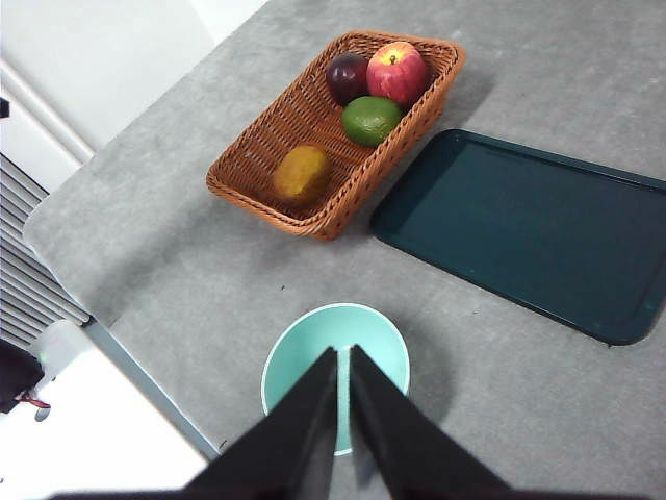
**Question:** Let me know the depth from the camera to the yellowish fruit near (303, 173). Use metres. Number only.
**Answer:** 0.503

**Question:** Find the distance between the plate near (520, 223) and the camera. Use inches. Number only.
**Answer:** 17.4

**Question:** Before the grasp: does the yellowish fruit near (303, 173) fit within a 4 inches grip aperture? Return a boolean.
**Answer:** True

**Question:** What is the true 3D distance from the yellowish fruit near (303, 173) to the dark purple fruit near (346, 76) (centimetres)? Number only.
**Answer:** 14.0

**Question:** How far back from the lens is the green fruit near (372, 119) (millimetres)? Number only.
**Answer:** 509

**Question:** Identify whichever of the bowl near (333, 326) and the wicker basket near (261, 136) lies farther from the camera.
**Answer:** wicker basket

